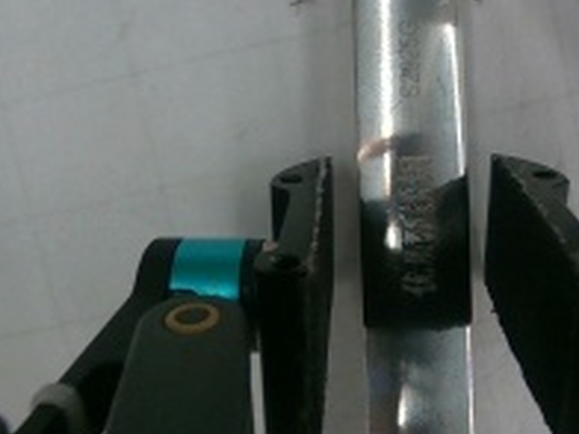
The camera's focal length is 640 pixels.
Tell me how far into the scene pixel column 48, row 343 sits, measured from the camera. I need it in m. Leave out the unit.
0.117
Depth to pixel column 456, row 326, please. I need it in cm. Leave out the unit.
8.9
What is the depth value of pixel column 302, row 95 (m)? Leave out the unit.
0.107
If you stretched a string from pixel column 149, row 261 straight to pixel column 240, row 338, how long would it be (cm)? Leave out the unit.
1.9
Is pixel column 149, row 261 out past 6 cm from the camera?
yes
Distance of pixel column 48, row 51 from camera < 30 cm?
yes
